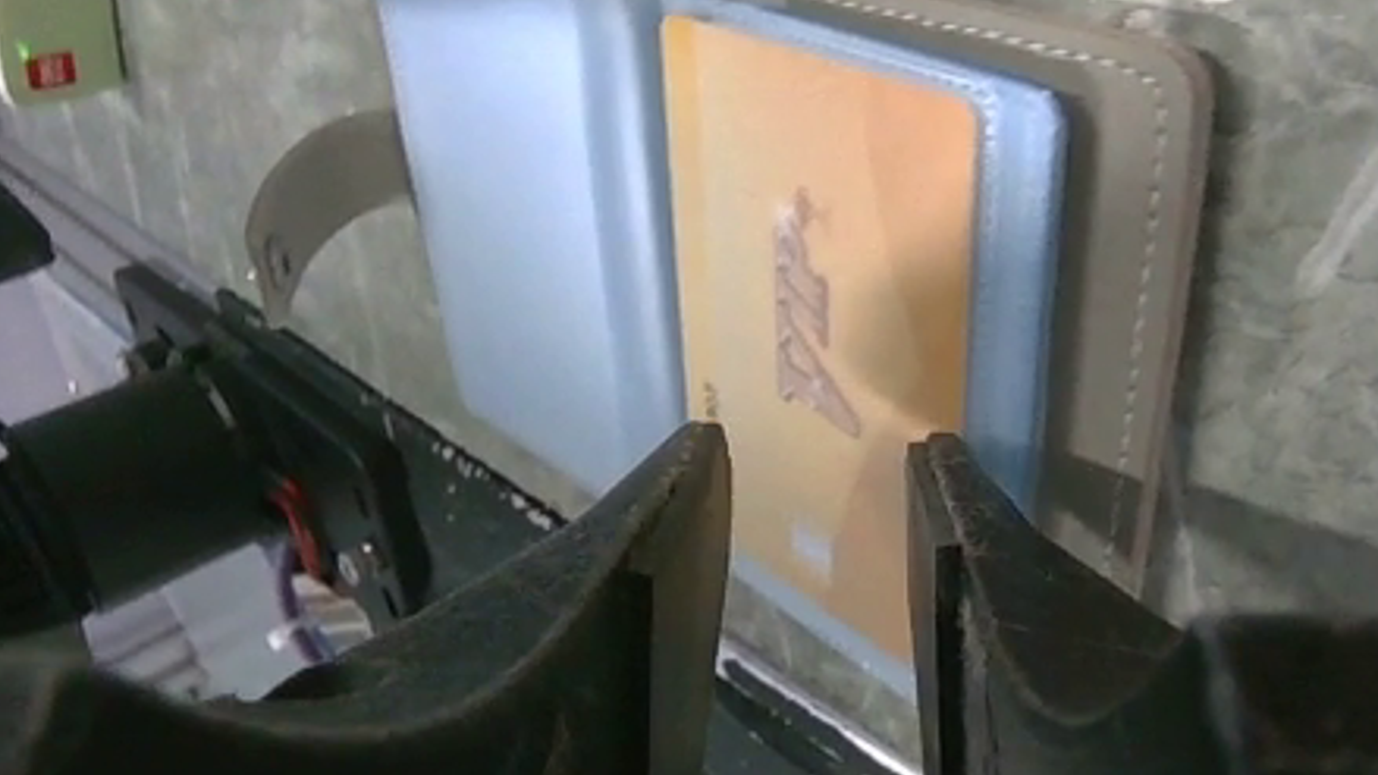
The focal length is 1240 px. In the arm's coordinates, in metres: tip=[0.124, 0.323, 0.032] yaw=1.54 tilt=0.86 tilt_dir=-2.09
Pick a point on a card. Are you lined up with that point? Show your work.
Card: at (823, 174)
Spot straight below the gripper: (910, 407)
Offset right in the picture ≈ -0.015 m
Offset up in the picture ≈ 0.028 m
Picture right, in the arm's axes = (cos(yaw), sin(yaw)) = (cos(1.54), sin(1.54)) = (0.031, 1.000)
Picture up, in the arm's axes = (-sin(yaw), cos(yaw)) = (-1.000, 0.031)
Move = offset right × picture right + offset up × picture up = -0.015 × (0.031, 1.000) + 0.028 × (-1.000, 0.031) = (-0.028, -0.014) m
Target = tip + move = (0.124, 0.323) + (-0.028, -0.014) = (0.096, 0.309) m
Length of the move = √((-0.028)² + (-0.014)²) = 0.031 m
Lined up (within 0.02 m)? 0.031 ≥ 0.02, so no
